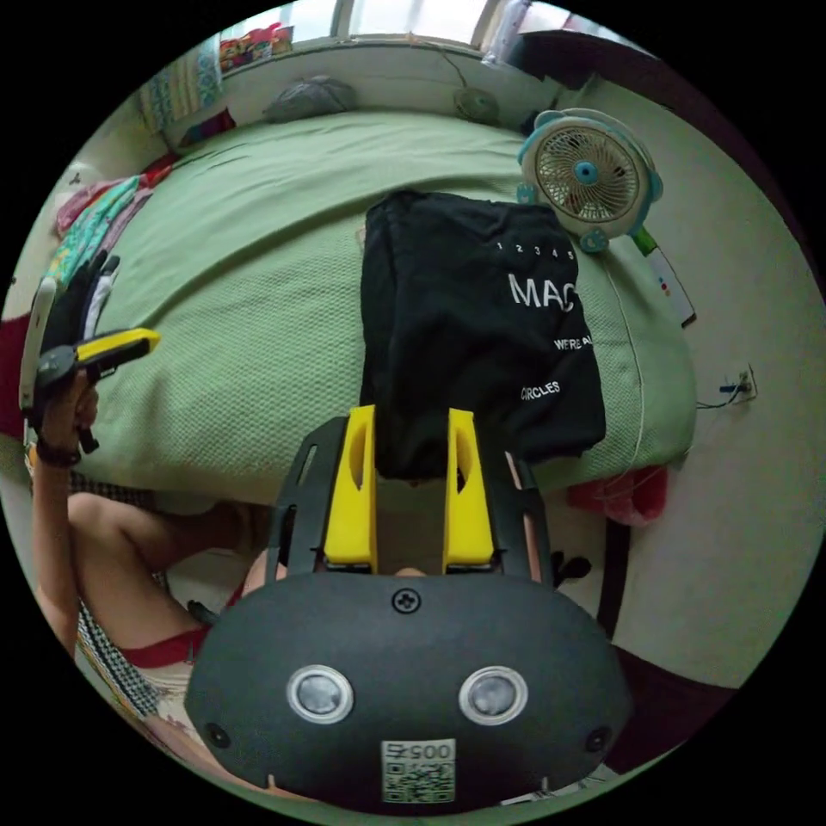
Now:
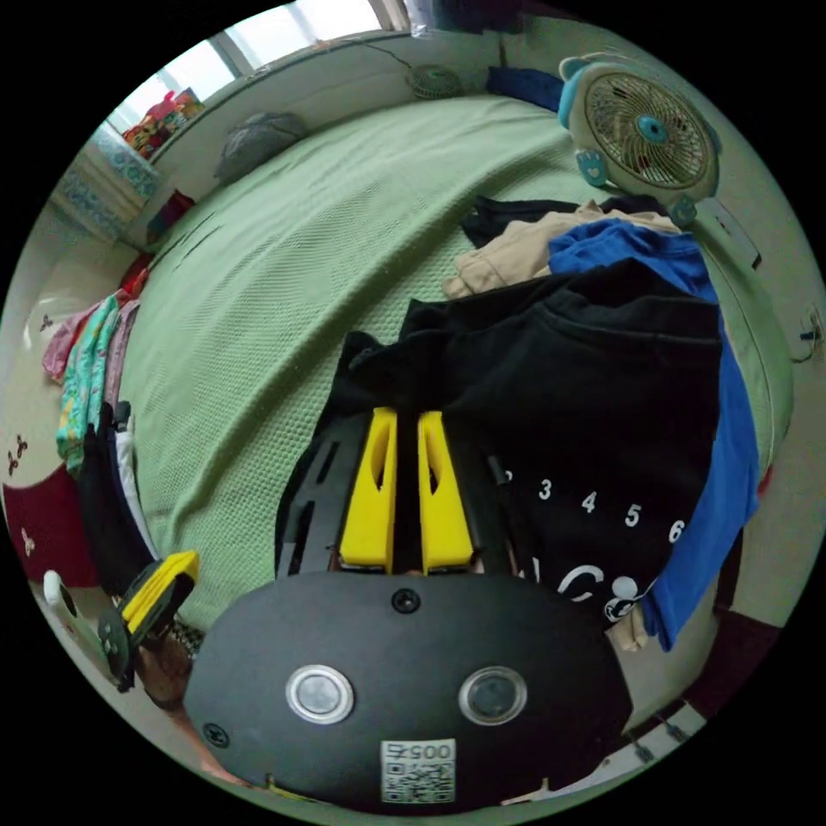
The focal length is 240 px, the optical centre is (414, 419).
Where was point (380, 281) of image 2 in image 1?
[324, 217]
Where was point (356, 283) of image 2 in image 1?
[311, 214]
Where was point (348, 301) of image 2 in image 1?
[301, 222]
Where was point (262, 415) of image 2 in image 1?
[223, 270]
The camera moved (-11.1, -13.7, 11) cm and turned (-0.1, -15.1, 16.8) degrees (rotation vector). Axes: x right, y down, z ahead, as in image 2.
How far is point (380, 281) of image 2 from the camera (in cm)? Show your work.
Same point in image 1: (324, 217)
Lens distortion: too large to triangulate
Estimated depth ≈ 20.1 cm
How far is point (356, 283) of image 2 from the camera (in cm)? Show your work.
Same point in image 1: (311, 214)
Lens distortion: too large to triangulate
Estimated depth ≈ 19.8 cm
